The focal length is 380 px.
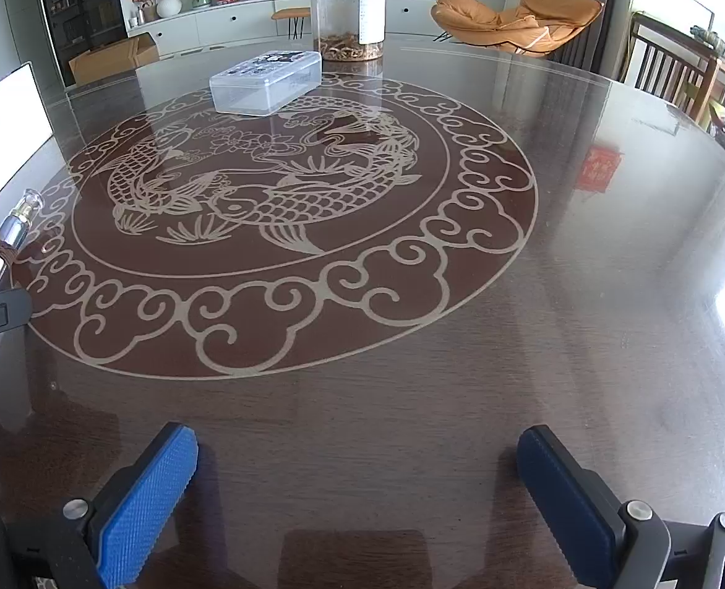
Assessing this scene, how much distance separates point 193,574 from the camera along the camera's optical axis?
83 mm

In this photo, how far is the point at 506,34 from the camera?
1363 mm

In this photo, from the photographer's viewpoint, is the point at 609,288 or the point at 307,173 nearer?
the point at 609,288

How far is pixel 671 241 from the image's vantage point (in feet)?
0.625

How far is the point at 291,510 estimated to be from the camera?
3.89 inches

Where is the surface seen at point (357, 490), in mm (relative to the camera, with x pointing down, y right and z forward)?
(59, -1, 104)

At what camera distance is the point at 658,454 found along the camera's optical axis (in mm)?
105

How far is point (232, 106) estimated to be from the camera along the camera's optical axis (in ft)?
0.883

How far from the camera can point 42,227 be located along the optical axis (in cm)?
19.0

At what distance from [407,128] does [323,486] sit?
0.769ft

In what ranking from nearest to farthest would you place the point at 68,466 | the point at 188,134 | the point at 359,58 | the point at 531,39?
the point at 68,466 < the point at 188,134 < the point at 359,58 < the point at 531,39

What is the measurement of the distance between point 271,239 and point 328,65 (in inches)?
11.51

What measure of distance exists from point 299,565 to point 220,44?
10.172ft

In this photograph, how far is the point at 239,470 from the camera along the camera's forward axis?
106 mm

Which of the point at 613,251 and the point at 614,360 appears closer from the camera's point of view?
the point at 614,360

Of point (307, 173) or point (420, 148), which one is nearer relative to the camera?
point (307, 173)

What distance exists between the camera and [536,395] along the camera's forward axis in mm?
124

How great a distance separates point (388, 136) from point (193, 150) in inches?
5.33

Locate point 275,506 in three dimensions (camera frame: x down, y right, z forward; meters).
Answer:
(0.063, -0.026, 0.099)

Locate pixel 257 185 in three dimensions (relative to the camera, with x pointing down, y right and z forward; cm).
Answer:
(-6.2, -5.8, 20.3)

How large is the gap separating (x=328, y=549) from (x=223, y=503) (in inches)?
1.38

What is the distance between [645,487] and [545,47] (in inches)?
80.78

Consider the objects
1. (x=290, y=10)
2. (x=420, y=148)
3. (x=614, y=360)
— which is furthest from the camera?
(x=290, y=10)
